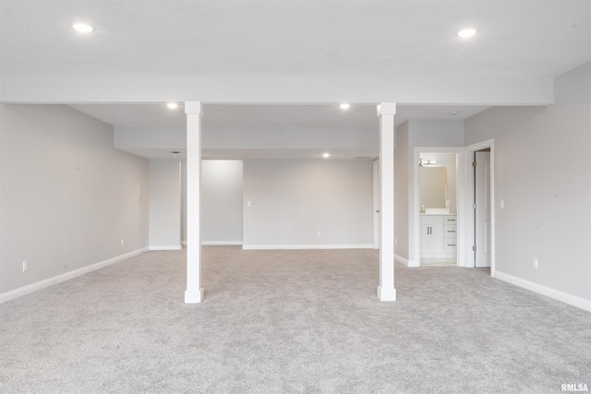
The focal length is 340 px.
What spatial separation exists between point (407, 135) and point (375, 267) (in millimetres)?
2341

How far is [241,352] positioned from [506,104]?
3.87 meters

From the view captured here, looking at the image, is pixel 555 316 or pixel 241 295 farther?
pixel 241 295

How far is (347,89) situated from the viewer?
3.91 metres

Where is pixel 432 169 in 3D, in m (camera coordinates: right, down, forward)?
(3.08, -0.62, 7.73)

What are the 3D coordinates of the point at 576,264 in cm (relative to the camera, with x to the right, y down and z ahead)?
(297, 71, 364)

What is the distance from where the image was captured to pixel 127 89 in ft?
12.5

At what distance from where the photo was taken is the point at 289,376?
2189mm

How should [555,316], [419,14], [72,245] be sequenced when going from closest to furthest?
[419,14], [555,316], [72,245]

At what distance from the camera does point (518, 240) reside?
455 cm

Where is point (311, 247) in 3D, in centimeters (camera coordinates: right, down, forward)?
(39, 121, 821)

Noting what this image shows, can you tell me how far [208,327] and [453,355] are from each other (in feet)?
6.59

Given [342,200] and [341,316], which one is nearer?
[341,316]

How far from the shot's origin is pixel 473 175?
579 centimetres

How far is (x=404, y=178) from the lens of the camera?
19.9ft

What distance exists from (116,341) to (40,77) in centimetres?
300

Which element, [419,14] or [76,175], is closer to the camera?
[419,14]

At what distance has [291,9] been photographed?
8.21 ft

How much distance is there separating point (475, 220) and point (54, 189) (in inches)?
254

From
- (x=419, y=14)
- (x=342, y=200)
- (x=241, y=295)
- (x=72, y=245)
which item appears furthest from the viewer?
(x=342, y=200)

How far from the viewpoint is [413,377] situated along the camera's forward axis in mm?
2176

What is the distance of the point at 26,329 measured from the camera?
301 cm

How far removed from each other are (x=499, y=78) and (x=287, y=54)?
2456 millimetres
